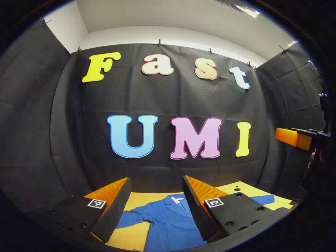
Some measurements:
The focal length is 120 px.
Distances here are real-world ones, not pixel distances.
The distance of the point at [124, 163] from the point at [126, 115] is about 38.4 cm.
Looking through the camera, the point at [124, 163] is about 72.9 cm away.
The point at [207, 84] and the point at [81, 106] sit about 100.3 cm from each other.
